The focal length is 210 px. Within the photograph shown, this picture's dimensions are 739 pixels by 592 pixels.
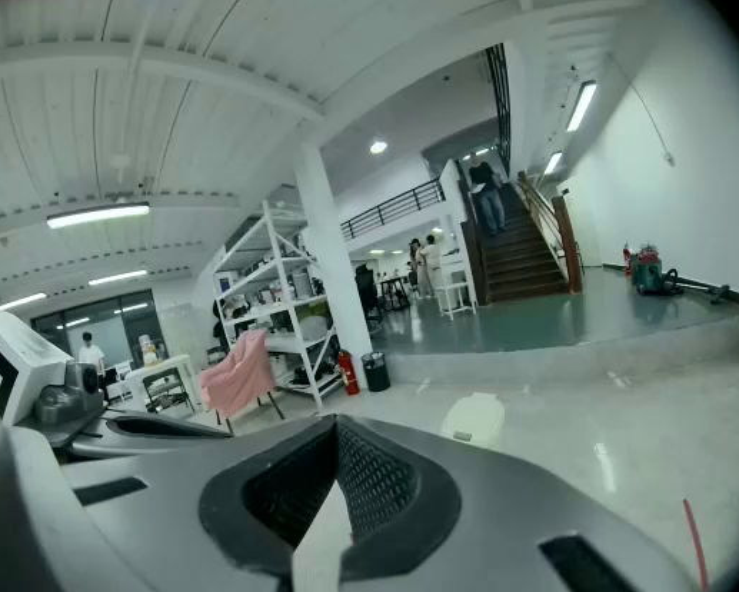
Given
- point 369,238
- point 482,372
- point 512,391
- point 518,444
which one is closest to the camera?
point 518,444

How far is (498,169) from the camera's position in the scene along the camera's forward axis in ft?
20.871

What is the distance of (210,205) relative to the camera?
95.01 inches

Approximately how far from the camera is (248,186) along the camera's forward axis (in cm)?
262.4

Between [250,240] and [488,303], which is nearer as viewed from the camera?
[250,240]

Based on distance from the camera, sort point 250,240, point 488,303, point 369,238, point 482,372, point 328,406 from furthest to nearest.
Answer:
point 369,238, point 488,303, point 250,240, point 328,406, point 482,372

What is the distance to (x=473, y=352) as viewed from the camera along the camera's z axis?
161.4cm

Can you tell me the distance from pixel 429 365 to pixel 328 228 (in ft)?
5.176

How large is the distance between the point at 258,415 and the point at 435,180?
7911 mm

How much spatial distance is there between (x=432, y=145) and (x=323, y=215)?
7.027 m

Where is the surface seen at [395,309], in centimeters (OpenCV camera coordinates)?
(59.0, 30.5, 493.1)

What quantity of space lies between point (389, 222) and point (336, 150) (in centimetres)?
306.6

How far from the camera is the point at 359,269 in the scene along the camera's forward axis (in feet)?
13.787

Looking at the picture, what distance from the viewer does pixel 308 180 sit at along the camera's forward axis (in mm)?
1988

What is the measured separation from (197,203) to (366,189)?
696.9 centimetres

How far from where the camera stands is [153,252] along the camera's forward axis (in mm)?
3018

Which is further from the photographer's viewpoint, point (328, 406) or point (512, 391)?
point (328, 406)

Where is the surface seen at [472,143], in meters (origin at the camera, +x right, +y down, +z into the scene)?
(3.569, -5.132, 6.353)

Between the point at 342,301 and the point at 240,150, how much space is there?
6.758 feet

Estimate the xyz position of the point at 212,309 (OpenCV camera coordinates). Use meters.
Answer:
(-4.450, 0.322, 5.167)

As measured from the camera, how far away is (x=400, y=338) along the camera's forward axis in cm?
253.9

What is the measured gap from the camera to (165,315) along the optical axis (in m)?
4.123

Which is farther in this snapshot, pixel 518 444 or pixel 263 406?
pixel 263 406
